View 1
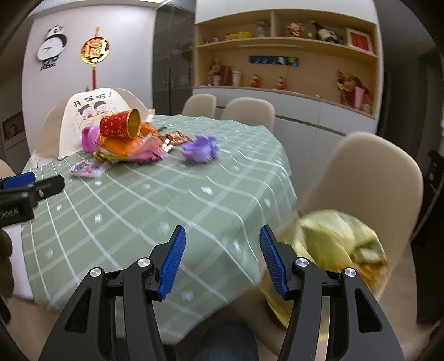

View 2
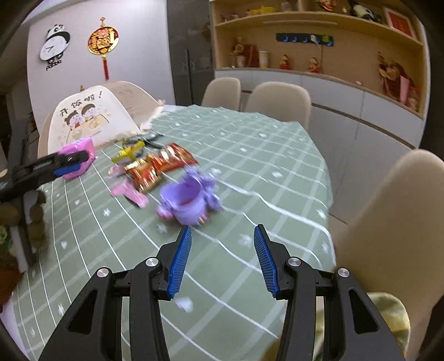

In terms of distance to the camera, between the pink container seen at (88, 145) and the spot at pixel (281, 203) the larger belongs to the pink container seen at (88, 145).
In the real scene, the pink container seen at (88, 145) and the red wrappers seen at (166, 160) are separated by 27 cm, point to point.
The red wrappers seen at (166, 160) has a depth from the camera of 30 cm.
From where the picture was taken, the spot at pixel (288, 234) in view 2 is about 19 cm away.
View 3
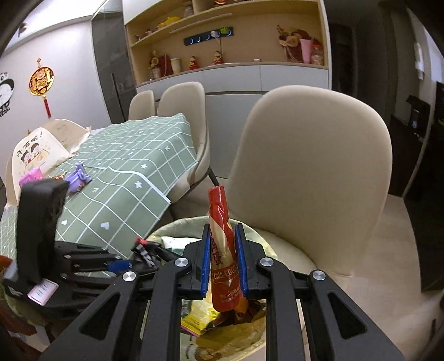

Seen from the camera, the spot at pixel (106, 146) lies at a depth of 49 cm.
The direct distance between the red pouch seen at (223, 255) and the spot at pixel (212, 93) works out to 124 cm.
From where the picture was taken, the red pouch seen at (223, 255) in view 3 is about 10 cm away.
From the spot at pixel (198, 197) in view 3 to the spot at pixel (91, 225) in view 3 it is 102 cm.
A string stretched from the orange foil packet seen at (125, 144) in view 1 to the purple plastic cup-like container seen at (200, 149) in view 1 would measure 16 cm.
